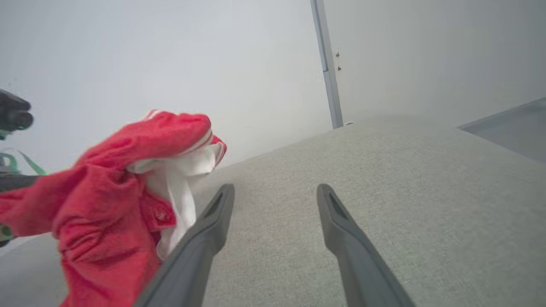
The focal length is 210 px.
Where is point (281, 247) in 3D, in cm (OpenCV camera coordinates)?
(1.0, 10.3, 23.0)

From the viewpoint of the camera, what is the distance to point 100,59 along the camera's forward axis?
48.4 centimetres

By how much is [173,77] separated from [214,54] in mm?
116

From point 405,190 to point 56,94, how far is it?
2.464 ft

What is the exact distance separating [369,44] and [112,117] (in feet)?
2.40

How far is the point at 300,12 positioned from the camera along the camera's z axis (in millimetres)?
515

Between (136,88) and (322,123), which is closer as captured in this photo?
(136,88)

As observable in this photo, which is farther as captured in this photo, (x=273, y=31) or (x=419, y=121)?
(x=273, y=31)

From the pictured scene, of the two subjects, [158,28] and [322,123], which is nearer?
[158,28]

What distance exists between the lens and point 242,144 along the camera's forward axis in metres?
0.62

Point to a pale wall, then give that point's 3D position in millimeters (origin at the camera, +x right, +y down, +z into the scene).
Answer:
[170, 51], at (-245, -244, 502)

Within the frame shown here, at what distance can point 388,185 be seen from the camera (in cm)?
26.3

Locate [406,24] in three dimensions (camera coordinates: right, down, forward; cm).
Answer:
(39.2, -37.8, 60.5)

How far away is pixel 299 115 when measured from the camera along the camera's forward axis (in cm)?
61.4

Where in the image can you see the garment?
(114,200)

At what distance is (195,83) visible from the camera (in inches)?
21.13

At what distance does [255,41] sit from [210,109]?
0.682 feet

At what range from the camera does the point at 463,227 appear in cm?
19.2

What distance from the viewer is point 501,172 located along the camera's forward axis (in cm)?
23.0
